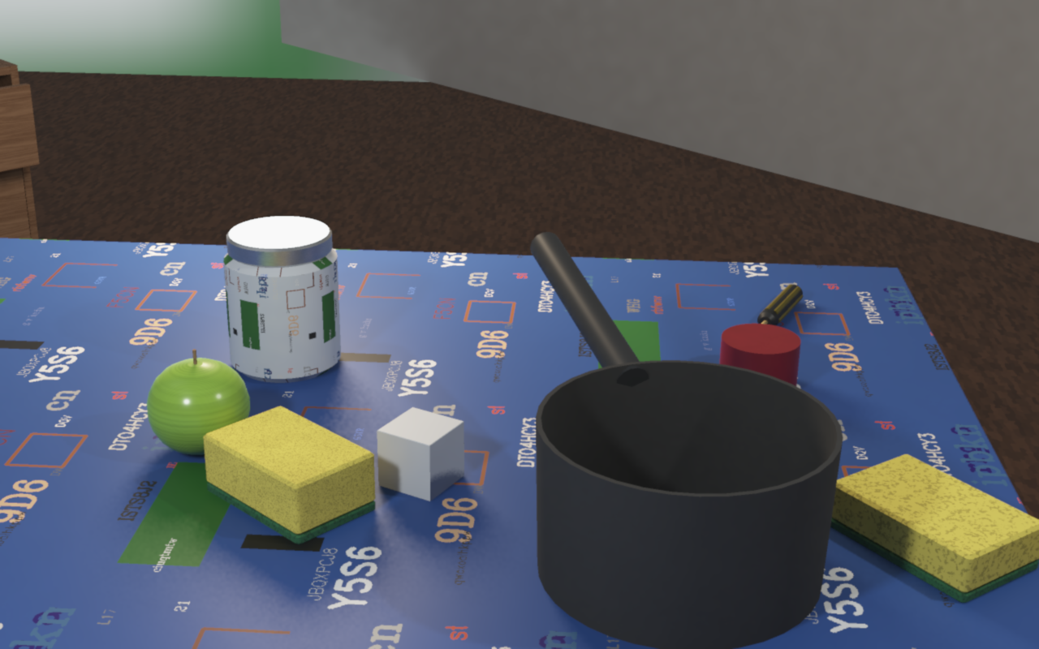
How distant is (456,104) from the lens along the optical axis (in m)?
5.08

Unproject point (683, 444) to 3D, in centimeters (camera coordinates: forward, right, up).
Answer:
(89.2, 10.3, -7.5)

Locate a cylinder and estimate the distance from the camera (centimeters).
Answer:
(762,350), 103.6 centimeters

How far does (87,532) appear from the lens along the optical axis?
0.86m

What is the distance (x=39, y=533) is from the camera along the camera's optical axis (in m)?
0.86

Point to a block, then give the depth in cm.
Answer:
(420, 453), 89.2 cm

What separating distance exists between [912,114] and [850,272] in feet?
9.19

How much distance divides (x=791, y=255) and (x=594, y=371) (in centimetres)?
286.2

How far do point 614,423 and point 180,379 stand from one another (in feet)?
0.93

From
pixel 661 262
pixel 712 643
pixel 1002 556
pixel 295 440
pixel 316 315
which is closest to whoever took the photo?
pixel 712 643

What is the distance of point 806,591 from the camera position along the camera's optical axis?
2.550ft

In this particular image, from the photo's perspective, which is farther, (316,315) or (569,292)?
(316,315)

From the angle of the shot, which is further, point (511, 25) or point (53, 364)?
point (511, 25)

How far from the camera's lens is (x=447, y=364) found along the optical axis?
1.10 metres

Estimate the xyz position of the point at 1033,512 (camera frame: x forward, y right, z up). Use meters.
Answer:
(2.444, 0.880, -0.322)

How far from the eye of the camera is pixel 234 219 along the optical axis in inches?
151.74

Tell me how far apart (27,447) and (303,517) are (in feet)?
0.78

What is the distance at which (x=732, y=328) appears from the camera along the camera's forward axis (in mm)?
1074

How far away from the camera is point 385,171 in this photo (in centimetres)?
429.3
